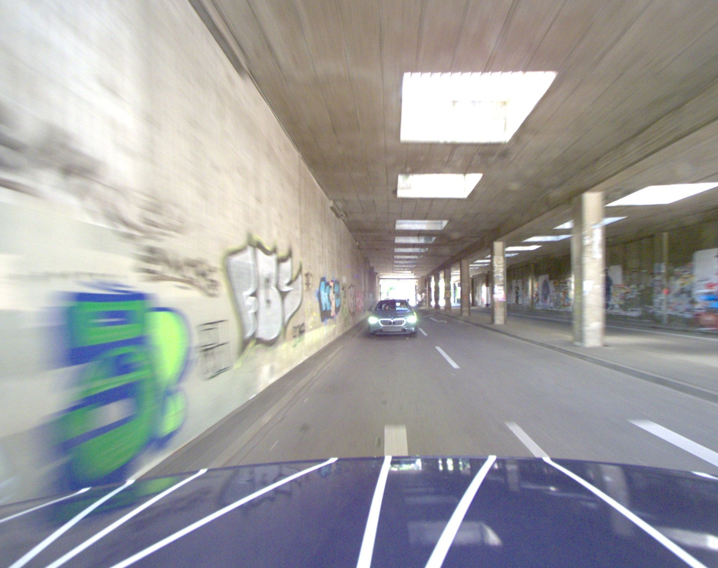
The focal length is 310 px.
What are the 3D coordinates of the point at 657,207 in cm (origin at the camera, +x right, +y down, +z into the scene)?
(1103, -284, 1048)

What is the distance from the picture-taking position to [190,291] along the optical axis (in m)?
3.47

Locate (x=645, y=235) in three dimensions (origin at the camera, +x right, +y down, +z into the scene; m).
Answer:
(14.89, -2.53, 14.70)

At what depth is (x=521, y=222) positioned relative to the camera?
11.4m

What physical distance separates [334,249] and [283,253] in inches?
211

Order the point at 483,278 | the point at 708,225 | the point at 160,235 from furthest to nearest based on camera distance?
1. the point at 483,278
2. the point at 708,225
3. the point at 160,235

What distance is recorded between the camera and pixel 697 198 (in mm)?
9364

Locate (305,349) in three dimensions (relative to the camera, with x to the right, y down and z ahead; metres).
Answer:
(-1.26, 1.61, 7.51)

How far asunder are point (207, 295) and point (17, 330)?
1.80m

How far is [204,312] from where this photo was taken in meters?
3.71

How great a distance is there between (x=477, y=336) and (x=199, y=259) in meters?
11.3

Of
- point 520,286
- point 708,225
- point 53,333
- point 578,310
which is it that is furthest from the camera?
point 520,286

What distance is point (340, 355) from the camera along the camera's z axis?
9.41 meters

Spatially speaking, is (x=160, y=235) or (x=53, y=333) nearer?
(x=53, y=333)

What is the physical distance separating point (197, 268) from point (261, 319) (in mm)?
1756

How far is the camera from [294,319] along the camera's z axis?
6.80 m

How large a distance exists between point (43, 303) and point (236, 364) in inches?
98.4

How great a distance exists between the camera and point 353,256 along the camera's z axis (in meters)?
17.0

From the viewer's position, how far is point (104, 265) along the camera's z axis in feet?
8.24

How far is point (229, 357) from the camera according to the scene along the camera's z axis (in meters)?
4.13

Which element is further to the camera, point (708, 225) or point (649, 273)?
point (649, 273)

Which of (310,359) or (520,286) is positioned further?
(520,286)

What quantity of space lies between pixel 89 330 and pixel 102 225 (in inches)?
30.1
